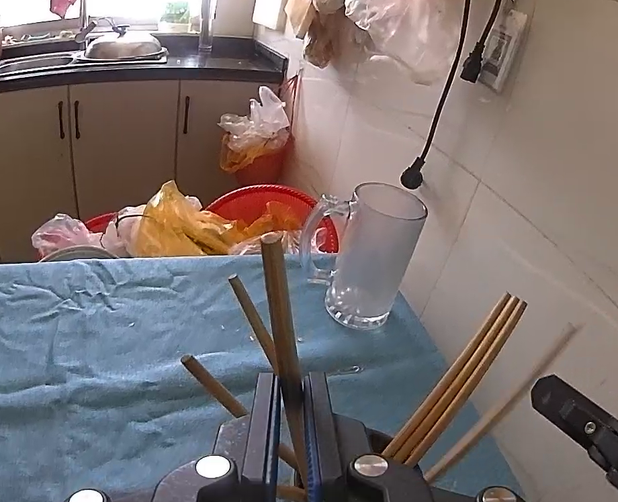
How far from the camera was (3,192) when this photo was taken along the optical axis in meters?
1.162

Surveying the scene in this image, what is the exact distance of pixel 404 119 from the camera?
705 millimetres

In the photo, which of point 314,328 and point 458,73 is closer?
point 314,328

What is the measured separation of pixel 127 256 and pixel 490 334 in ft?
2.412

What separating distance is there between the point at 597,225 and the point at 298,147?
94.0cm

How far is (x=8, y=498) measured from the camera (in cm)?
21.3

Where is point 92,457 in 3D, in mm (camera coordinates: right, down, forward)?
(-175, 166, 271)

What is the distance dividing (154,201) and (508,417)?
706 mm

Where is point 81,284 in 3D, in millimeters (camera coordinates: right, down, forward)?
(-265, 36, 429)

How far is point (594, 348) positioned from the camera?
14.50 inches

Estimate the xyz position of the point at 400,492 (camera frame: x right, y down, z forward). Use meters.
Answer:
(0.018, 0.046, 0.068)

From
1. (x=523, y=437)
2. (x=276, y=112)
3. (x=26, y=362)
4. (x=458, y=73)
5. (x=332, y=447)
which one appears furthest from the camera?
(x=276, y=112)

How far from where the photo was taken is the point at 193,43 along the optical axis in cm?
156.6

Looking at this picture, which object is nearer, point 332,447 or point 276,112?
point 332,447

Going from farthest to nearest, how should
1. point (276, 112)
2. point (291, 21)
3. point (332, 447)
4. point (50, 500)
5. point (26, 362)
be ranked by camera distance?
point (276, 112)
point (291, 21)
point (26, 362)
point (50, 500)
point (332, 447)

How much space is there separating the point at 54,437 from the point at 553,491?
561 mm

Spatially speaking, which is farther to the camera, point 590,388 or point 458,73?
point 458,73

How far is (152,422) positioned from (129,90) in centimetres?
115.9

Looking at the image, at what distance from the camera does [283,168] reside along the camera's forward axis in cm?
132.9

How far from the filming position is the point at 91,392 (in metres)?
0.318

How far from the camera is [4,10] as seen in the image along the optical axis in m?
1.236

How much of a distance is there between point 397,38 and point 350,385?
0.483 meters

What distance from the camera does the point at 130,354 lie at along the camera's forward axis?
36.9cm
